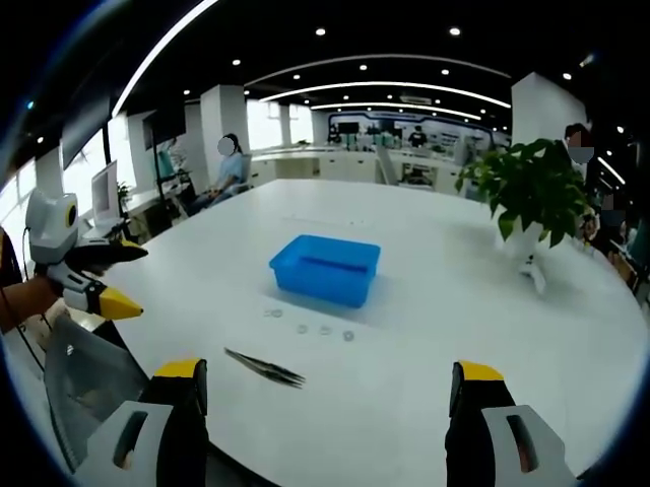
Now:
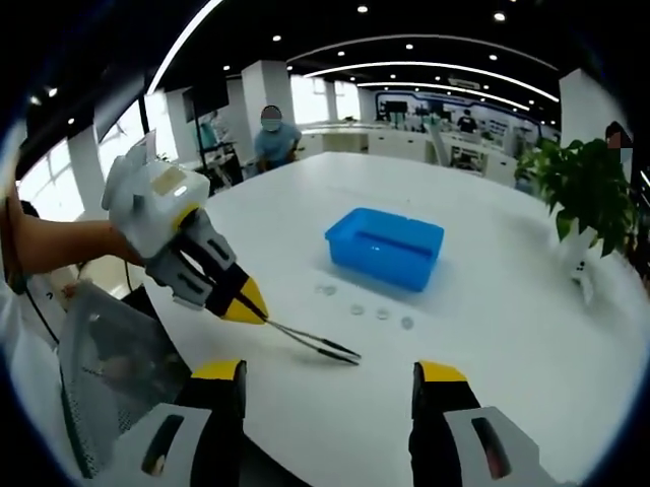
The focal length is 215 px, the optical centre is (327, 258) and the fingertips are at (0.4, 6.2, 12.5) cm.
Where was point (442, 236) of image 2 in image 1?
[378, 254]
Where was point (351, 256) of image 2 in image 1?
[295, 280]
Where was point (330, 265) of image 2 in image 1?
[276, 290]
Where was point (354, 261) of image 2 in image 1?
[298, 285]
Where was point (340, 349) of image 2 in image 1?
[286, 373]
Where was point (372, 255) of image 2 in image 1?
[314, 277]
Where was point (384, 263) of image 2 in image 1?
[325, 284]
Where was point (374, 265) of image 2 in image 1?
[316, 287]
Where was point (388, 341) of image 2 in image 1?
[331, 355]
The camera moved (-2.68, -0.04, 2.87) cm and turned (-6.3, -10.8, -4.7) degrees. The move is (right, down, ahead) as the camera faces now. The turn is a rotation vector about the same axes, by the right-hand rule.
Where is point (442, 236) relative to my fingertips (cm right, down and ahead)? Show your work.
Match in image 1: (378, 254)
Lens distortion: too large to triangulate
Depth by eye ≈ 30.3 cm
Right of the camera ≈ 18.0 cm
Down from the camera ≈ -3.4 cm
From the fingertips = (right, down, depth) − fingertips = (18.0, -3.4, 30.3) − (0.4, 6.2, 12.5) = (17.6, -9.6, 17.8) cm
Between the fingers? no
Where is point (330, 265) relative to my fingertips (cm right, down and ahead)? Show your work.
Match in image 1: (276, 290)
Lens distortion: too large to triangulate
Depth by eye ≈ 35.4 cm
Right of the camera = (x − centre x) × depth / focal length = (330 − 327) × 35.4 / 215 = 0.5 cm
Down from the camera = (y − centre y) × depth / focal length = (265 − 258) × 35.4 / 215 = 1.2 cm
From the fingertips = (right, down, depth) − fingertips = (0.5, 1.2, 35.4) − (0.4, 6.2, 12.5) = (0.1, -5.0, 22.9) cm
Between the fingers? no
